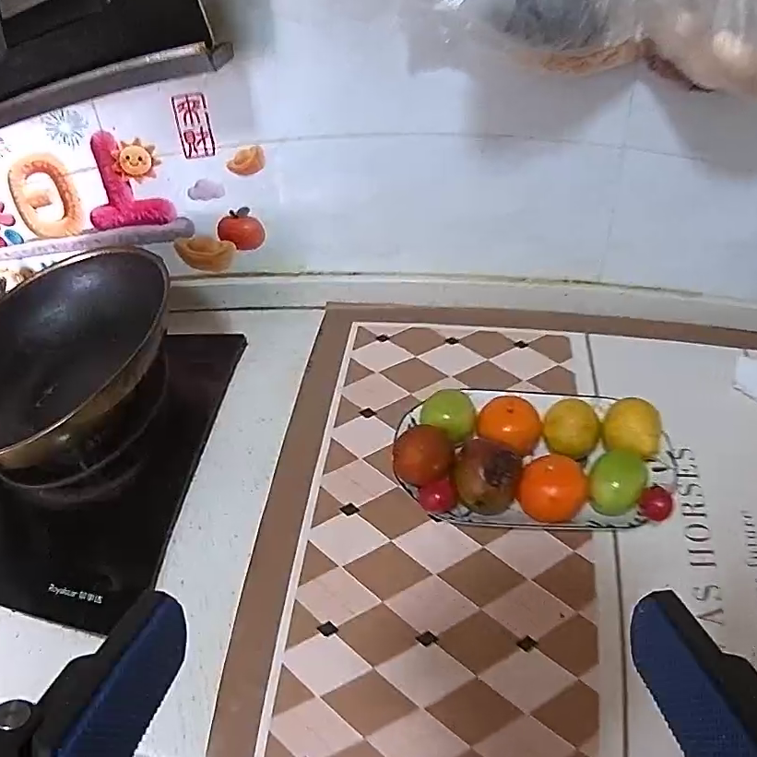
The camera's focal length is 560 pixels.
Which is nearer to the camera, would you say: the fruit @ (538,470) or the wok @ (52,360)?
fruit

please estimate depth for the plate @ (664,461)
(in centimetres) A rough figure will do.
51

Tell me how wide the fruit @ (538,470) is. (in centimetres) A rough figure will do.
6

